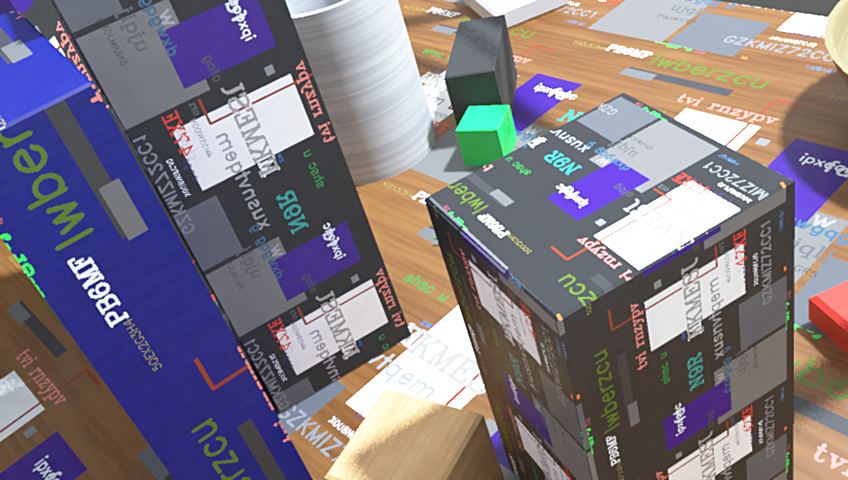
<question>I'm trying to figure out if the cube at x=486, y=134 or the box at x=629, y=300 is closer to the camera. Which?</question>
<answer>The box</answer>
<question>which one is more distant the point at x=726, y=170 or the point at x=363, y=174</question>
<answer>The point at x=363, y=174</answer>
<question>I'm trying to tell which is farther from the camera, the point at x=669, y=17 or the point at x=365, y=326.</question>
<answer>The point at x=669, y=17</answer>
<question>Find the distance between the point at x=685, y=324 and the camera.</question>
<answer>21.7 centimeters</answer>
